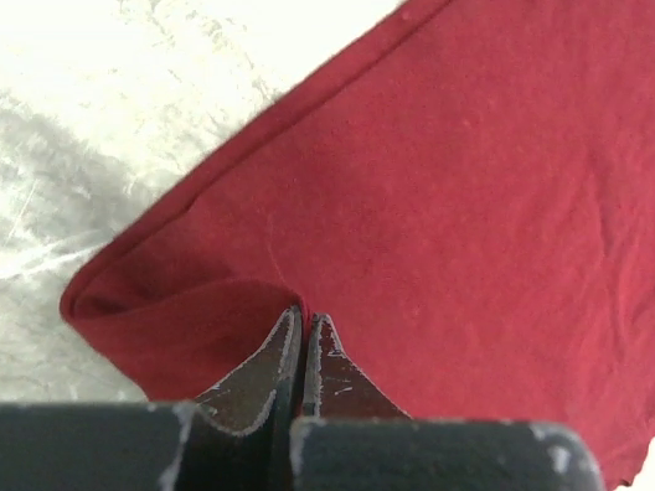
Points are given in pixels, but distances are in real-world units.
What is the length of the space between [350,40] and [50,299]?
0.14m

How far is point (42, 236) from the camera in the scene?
0.501 ft

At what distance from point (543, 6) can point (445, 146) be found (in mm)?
87

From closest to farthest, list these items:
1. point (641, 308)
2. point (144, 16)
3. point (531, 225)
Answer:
point (144, 16)
point (531, 225)
point (641, 308)

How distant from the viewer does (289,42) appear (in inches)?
7.00

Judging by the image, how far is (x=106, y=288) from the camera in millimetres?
166

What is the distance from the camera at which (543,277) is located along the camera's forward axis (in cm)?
32.4

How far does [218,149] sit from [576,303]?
0.993 feet

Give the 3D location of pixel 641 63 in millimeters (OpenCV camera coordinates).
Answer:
(198, -115, 307)

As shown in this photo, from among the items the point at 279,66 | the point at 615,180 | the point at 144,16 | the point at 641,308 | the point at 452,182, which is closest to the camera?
the point at 144,16

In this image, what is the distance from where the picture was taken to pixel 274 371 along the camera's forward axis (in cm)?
9.5

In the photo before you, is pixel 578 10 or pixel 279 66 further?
pixel 578 10

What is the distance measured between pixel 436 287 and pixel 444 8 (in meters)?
0.14

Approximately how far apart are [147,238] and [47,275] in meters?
0.03

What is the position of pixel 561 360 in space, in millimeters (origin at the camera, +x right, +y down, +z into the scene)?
(186, 91, 379)

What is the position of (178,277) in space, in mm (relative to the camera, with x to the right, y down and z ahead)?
(-55, 12, 179)

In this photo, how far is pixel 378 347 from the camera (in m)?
0.26

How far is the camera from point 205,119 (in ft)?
0.56

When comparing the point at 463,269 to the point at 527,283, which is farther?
the point at 527,283

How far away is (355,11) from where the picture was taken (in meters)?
0.19

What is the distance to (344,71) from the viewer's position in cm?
19.4

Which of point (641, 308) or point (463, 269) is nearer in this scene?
point (463, 269)
